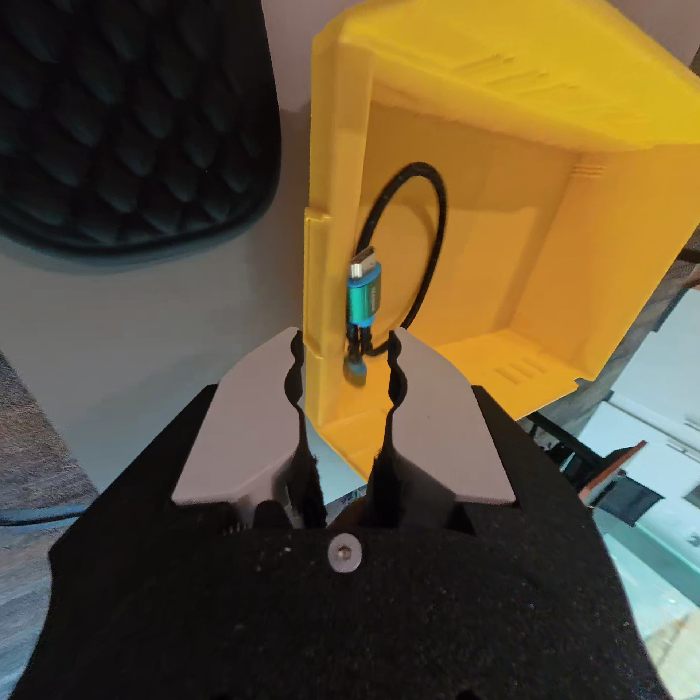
* **depth of the point at column 609, row 519:** 410.4 centimeters
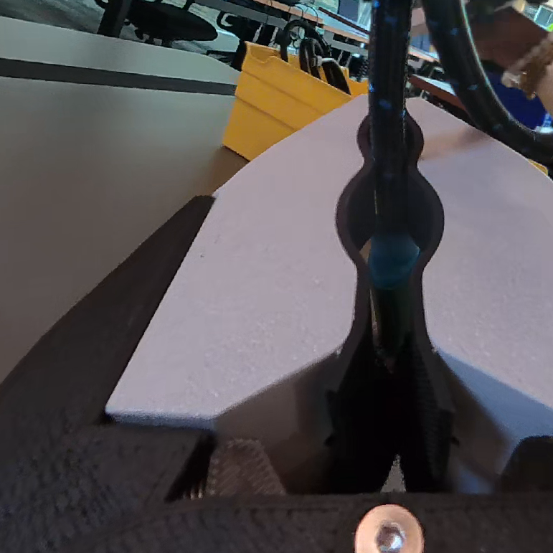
* **depth of the bin seen at column 280, row 100:** 51.6 centimeters
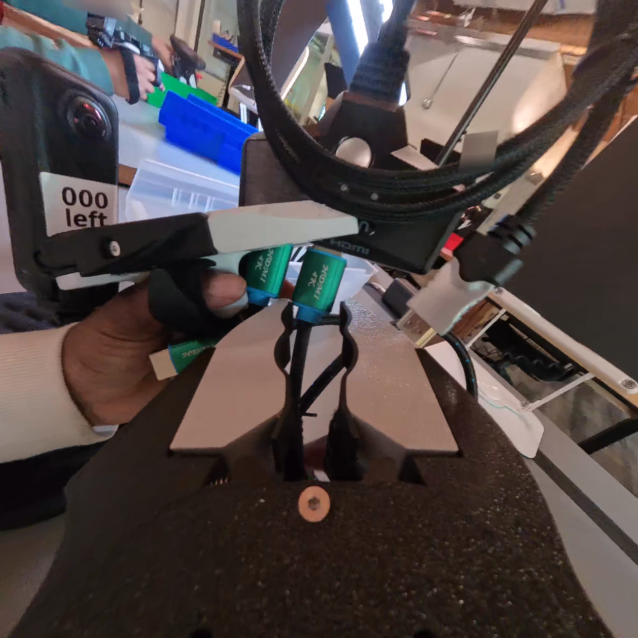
* **depth of the switch seen at column 407, row 238:** 11.1 centimeters
